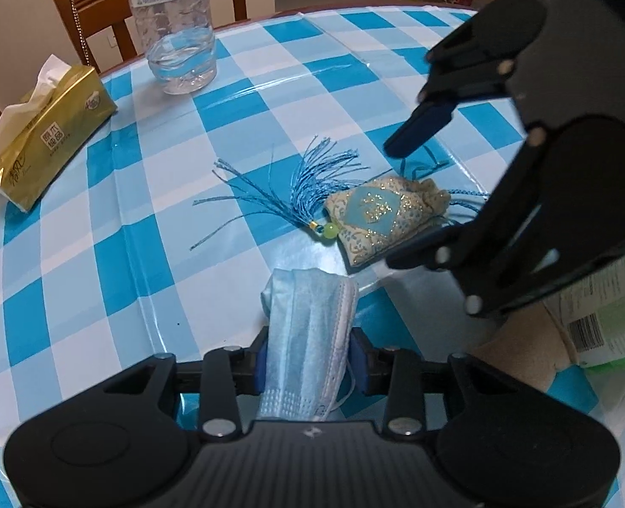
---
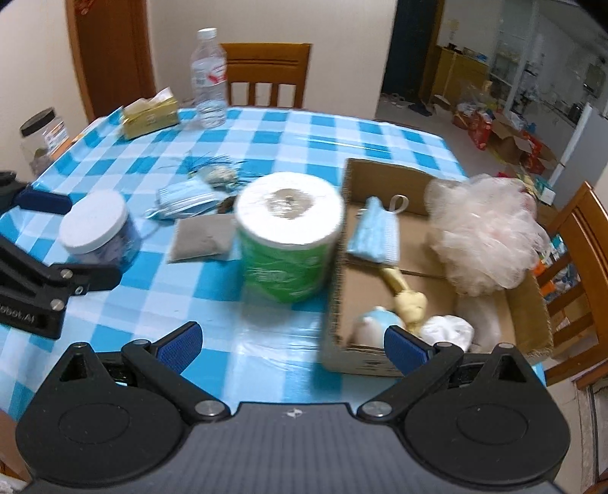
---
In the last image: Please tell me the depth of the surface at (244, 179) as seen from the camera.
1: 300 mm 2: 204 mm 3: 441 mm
3
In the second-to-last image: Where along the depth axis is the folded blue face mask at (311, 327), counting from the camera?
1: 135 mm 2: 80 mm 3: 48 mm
1
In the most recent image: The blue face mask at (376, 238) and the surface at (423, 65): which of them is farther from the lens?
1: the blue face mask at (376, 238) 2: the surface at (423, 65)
2
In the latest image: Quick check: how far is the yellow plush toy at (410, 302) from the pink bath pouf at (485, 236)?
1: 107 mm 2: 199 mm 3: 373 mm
1
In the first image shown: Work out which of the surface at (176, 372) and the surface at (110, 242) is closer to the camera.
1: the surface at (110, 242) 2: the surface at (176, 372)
2
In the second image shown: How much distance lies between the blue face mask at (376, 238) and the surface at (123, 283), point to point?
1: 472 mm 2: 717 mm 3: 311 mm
3
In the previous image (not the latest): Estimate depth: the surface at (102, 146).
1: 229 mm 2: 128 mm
1
